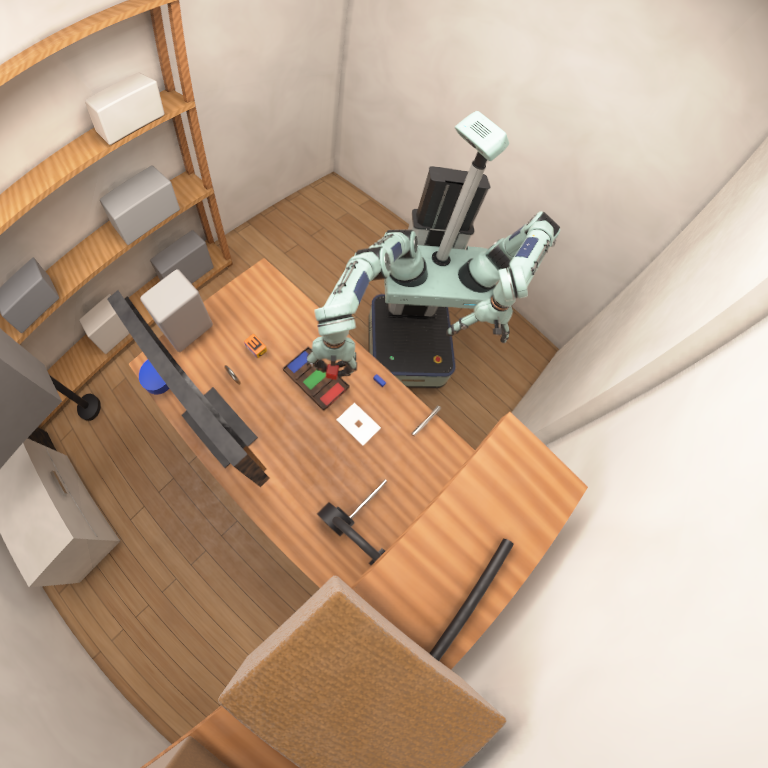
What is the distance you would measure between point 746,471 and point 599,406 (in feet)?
2.498

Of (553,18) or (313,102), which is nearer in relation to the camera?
(553,18)

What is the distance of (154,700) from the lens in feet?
4.974

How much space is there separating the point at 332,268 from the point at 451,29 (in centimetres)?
180.1

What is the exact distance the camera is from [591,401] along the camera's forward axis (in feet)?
3.746

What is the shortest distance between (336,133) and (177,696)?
410.8cm

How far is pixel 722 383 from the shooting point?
1.935ft

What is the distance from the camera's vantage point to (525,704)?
0.418 metres

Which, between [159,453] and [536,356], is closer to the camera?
[159,453]

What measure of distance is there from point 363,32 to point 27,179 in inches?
84.87

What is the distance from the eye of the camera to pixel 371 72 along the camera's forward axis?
6.897 feet

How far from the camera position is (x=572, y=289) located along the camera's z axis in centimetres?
231.7

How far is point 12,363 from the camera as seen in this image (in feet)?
3.196

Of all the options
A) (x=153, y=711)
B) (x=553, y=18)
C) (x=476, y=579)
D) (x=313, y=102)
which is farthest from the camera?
(x=313, y=102)

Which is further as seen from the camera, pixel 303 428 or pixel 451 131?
pixel 451 131

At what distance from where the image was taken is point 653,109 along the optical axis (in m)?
1.193

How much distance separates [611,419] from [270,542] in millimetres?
1801

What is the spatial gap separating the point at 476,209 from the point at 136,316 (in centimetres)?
136.2

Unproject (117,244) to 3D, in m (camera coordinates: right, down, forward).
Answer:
(-1.460, -0.764, 1.740)

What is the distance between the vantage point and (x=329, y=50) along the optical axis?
2.003 metres

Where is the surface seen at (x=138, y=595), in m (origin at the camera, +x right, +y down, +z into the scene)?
(-1.419, 1.223, 1.759)

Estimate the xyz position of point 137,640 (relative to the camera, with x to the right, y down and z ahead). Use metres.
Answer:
(-1.431, 1.489, 1.650)

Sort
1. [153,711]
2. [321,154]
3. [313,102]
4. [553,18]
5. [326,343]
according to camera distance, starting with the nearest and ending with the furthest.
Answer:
[326,343]
[553,18]
[153,711]
[313,102]
[321,154]
